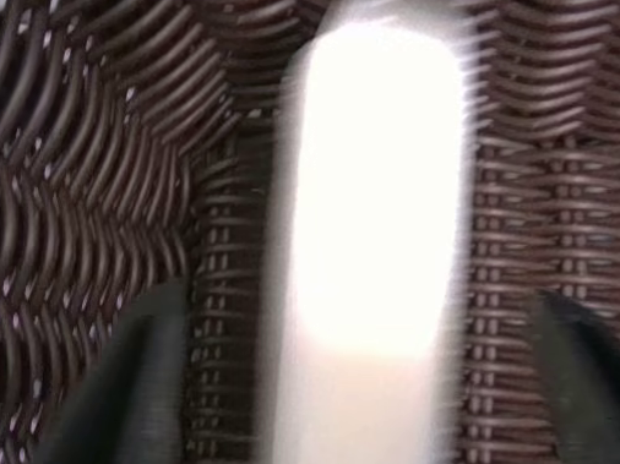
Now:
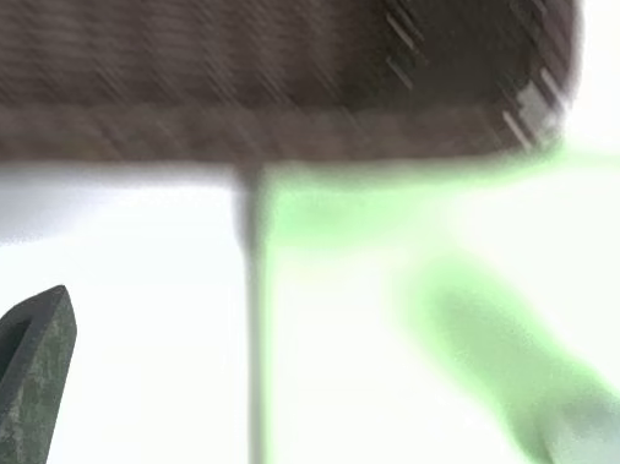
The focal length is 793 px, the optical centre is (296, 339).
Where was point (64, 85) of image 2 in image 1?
out of view
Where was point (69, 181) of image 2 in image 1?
out of view
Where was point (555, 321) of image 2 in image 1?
out of view
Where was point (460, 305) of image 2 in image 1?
out of view
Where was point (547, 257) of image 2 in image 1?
out of view
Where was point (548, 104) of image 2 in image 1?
out of view
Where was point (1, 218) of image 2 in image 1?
out of view
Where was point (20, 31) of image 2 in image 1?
out of view
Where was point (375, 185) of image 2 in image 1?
out of view
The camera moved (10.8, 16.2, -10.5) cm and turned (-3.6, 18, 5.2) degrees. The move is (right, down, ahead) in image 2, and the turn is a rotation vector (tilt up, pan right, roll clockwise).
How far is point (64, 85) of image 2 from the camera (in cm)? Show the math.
Match in image 1: out of view, so can't triangulate
Estimated depth ≈ 30.7 cm
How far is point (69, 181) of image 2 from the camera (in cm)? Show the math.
Match in image 1: out of view, so can't triangulate
Estimated depth ≈ 31.2 cm
